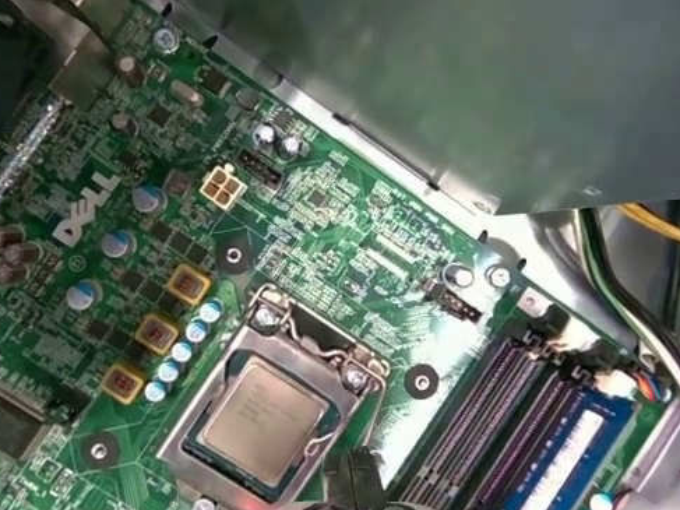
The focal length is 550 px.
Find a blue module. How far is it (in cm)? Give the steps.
Position in the image: (566, 467)
Edges: (546, 443), (594, 475)
Size in the image = √((594 − 546)² + (475 − 443)²) = 58 px
Actual size ≈ 1.7 cm
Depth = focal length × actual size ÷ size in the image = 550 × 1.7 ÷ 58 = 16.1 cm
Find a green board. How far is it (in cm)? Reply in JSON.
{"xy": [340, 236], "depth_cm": 18.2}
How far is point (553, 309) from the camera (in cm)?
17.1
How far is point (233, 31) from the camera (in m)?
0.17
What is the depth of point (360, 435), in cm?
18.3
